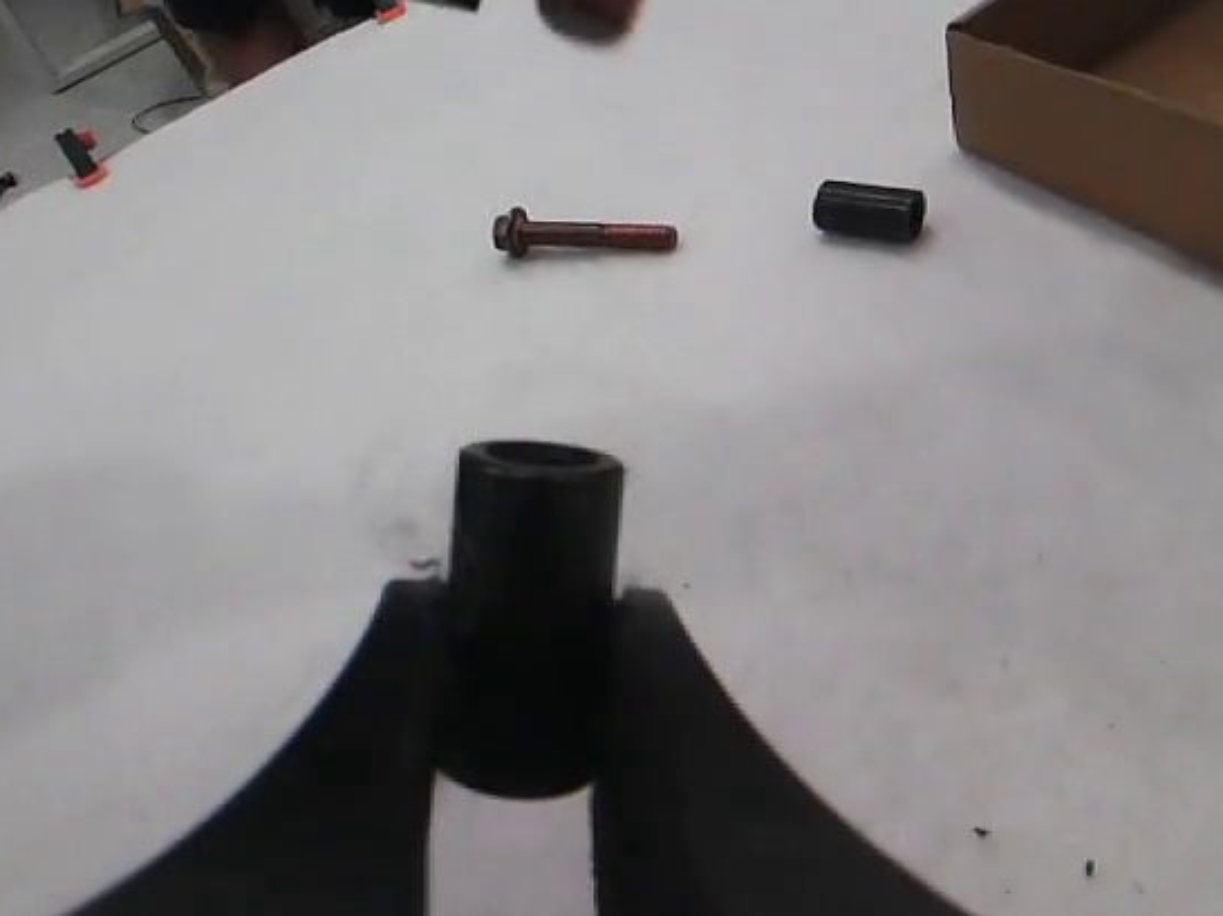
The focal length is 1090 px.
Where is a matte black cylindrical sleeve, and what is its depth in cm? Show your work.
Position in the image: (538, 565)
Opposite edges: (512, 798), (543, 441)
Size in the image = √((543 - 512)² + (798 - 441)²) = 358 px
Actual size ≈ 3.5 cm
Depth = focal length × actual size / size in the image = 1090 × 3.5 / 358 = 10.7 cm
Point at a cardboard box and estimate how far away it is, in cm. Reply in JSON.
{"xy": [1109, 57], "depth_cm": 39.0}
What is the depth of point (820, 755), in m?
0.26
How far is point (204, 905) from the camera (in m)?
0.06
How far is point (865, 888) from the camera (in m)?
0.07
